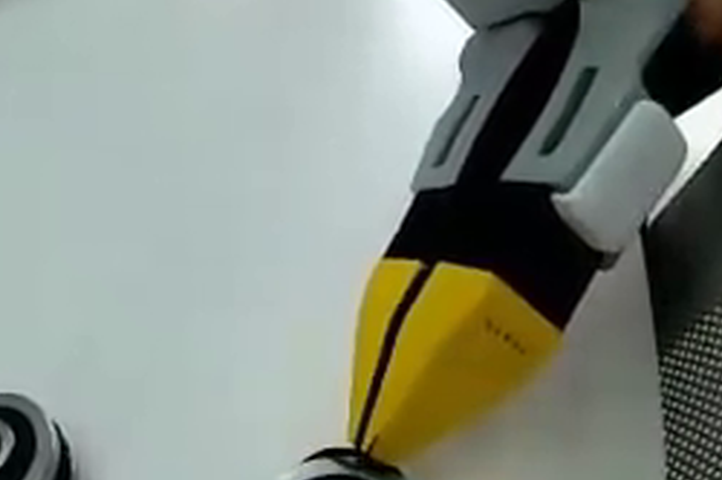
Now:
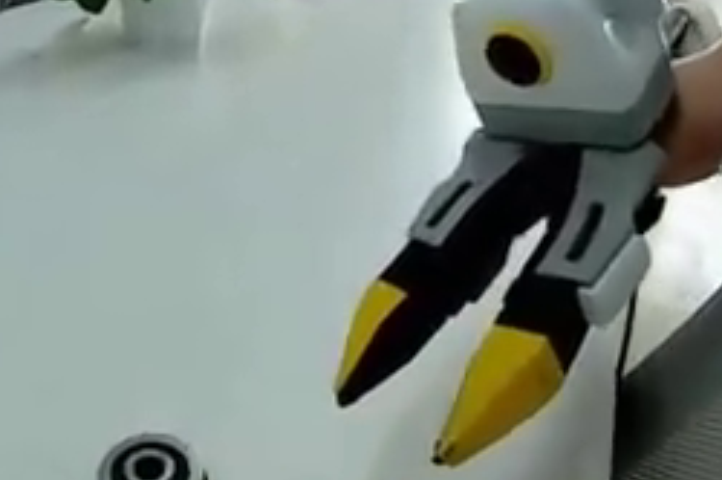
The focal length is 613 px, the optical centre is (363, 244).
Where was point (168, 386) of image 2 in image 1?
[35, 324]
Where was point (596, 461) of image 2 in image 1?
[630, 344]
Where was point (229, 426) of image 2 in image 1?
[110, 367]
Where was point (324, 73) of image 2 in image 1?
out of view
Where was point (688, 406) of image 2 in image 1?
out of view
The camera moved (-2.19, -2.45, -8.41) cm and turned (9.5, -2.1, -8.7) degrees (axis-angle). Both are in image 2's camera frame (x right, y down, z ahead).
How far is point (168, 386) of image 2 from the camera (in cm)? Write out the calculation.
Match in image 1: (35, 324)
Lens distortion: too large to triangulate
Depth by eye ~ 27.8 cm
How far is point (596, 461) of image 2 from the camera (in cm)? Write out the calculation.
Match in image 1: (630, 344)
Lens distortion: too large to triangulate
Depth by eye ~ 26.0 cm
